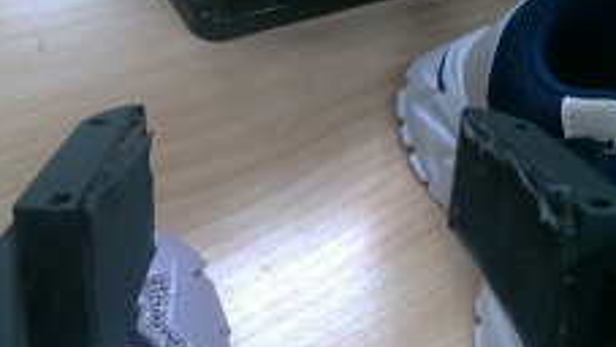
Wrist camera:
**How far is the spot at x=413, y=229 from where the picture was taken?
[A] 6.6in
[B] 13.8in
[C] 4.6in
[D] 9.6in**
D

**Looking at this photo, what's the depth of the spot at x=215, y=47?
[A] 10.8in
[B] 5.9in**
A

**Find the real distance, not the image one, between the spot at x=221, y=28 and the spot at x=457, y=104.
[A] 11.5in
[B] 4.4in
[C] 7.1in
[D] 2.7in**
B

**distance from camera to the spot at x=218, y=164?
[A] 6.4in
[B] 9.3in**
B

